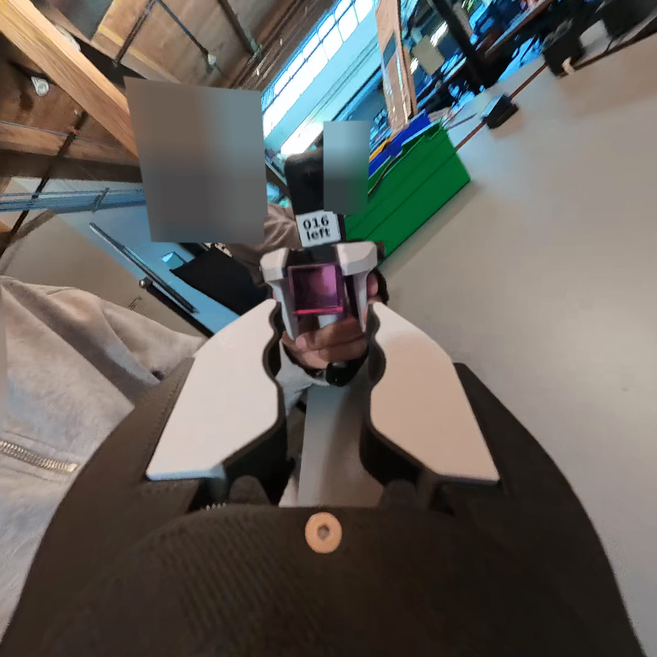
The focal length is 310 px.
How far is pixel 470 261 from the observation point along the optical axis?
0.312 meters

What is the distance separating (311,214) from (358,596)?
274 mm

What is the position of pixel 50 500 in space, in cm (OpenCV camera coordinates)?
(-19.7, 12.2, 21.7)

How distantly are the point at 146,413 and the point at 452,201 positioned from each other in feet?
1.700

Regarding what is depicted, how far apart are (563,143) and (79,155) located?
4861 millimetres

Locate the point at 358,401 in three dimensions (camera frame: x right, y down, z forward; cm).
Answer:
(2.7, 6.8, 28.9)

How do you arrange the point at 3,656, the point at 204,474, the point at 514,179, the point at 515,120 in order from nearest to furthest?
the point at 3,656
the point at 204,474
the point at 514,179
the point at 515,120

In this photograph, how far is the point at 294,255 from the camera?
19.0 centimetres

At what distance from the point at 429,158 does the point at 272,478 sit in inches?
18.96

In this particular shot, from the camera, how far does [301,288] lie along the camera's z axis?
0.158 m

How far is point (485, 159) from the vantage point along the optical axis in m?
0.503

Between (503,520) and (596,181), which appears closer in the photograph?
(503,520)

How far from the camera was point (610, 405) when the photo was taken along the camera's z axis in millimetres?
137

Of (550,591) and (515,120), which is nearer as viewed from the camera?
(550,591)

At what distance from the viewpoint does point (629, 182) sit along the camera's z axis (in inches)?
8.80

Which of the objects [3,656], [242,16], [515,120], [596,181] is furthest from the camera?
[242,16]

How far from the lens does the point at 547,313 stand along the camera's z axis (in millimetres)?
196

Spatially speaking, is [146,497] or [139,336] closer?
[146,497]

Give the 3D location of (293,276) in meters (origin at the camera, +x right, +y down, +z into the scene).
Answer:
(-0.018, -0.027, 0.156)

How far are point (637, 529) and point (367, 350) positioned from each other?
184 mm

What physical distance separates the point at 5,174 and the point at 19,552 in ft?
16.025

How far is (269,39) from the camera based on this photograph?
4.678m

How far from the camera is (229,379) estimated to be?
0.282ft
